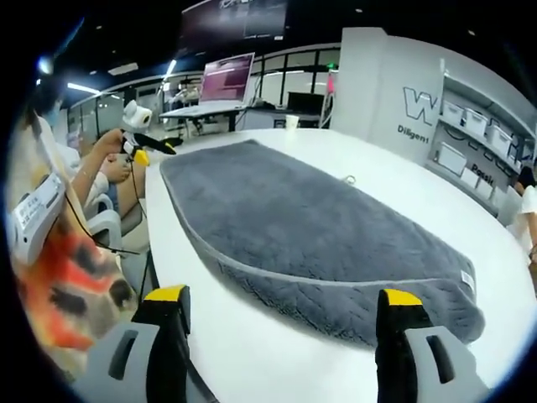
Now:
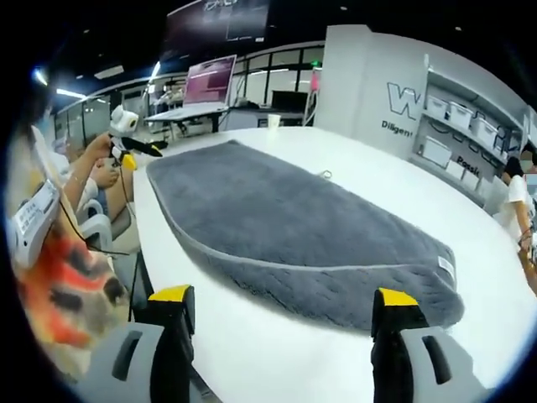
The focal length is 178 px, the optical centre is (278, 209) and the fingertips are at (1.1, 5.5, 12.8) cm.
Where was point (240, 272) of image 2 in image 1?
[266, 288]
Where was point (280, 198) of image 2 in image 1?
[305, 204]
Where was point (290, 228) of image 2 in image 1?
[318, 238]
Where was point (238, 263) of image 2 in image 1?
[264, 277]
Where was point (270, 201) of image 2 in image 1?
[294, 207]
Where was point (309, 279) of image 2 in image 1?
[342, 296]
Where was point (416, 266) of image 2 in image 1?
[442, 280]
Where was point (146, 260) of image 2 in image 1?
[155, 262]
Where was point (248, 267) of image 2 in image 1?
[275, 282]
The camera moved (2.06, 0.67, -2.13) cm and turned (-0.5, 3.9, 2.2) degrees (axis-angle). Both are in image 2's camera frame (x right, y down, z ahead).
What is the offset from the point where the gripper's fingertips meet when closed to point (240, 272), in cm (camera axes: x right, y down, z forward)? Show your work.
Same point in image 1: (266, 288)
Lens distortion: too large to triangulate
Depth: about 18.0 cm
Right of the camera: about -4.1 cm
Down from the camera: about 6.8 cm
From the fingertips = (right, down, depth) - fingertips = (-4.1, 6.8, 18.0) - (1.1, 5.5, 12.8) = (-5.2, 1.3, 5.2) cm
If I closed now, would that point be between the fingertips? no
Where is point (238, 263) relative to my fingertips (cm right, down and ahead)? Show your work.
Same point in image 1: (264, 277)
Lens distortion: too large to triangulate
Depth: about 18.9 cm
Right of the camera: about -4.4 cm
Down from the camera: about 6.0 cm
From the fingertips = (right, down, depth) - fingertips = (-4.4, 6.0, 18.9) - (1.1, 5.5, 12.8) = (-5.5, 0.5, 6.1) cm
If I closed now, would that point be between the fingertips? no
